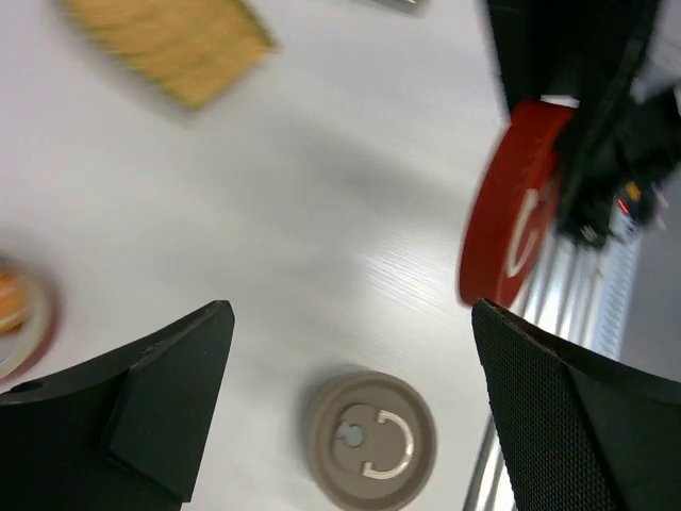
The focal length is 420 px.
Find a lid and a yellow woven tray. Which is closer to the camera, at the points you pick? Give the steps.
Lid: pixel (369, 425), depth ~ 35.6 cm
Yellow woven tray: pixel (193, 47), depth ~ 45.4 cm
Comparison: 35.6 < 45.4
Answer: lid
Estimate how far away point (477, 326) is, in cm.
14.4
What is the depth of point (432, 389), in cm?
43.8
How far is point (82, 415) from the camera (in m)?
0.069
